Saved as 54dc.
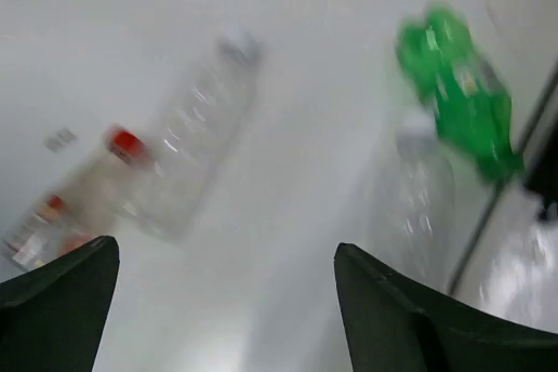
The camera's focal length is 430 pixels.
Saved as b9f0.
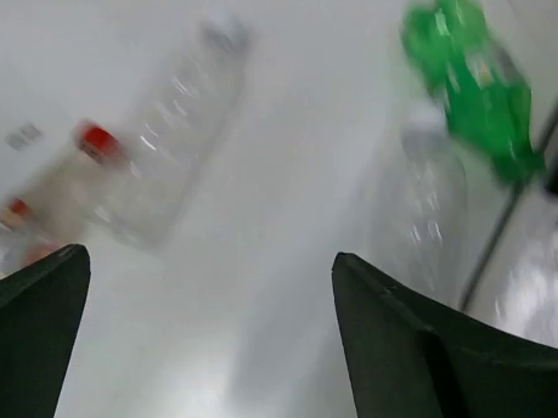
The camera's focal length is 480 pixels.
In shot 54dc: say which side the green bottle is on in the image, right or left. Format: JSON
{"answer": "right"}
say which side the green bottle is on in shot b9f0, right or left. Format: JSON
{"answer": "right"}
